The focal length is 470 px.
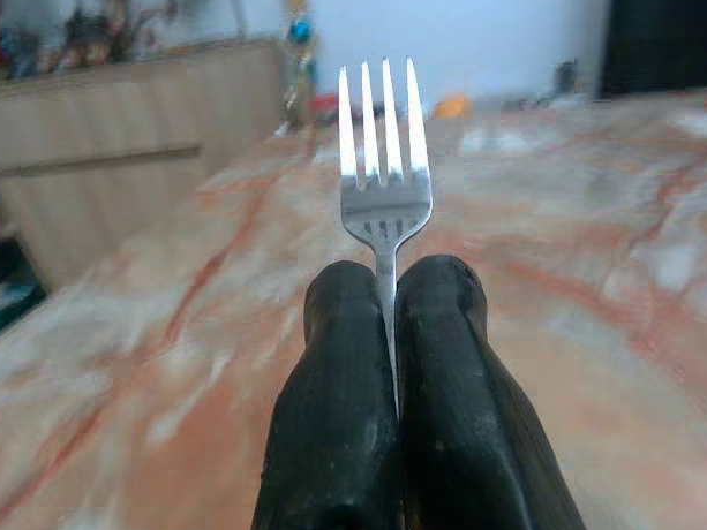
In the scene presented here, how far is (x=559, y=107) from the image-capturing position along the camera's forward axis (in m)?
0.81

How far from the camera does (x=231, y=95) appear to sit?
1.06m

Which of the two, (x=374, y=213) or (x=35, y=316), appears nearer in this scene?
(x=374, y=213)

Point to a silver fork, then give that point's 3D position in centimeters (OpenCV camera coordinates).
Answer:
(385, 203), at (0.8, -1.6, 12.2)

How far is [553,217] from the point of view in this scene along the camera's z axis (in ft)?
1.38

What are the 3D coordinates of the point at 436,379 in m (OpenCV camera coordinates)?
(0.012, 0.016, 0.066)

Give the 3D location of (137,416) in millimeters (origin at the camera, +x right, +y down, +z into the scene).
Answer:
(-122, 86, 266)

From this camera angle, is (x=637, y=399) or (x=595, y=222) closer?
(x=637, y=399)

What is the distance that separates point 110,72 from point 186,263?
66.7cm

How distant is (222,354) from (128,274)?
0.19 m

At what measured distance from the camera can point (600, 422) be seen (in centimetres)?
21.8

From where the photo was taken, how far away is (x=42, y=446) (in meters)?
0.26

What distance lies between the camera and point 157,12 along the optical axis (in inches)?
45.00

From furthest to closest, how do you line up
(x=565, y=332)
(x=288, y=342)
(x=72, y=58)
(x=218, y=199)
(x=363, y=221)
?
(x=72, y=58) > (x=218, y=199) > (x=288, y=342) > (x=565, y=332) > (x=363, y=221)

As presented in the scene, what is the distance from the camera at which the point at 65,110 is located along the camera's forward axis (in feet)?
3.18

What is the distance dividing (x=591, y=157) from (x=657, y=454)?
0.44 meters

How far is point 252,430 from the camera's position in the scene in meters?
0.24

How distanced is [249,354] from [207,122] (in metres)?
0.78
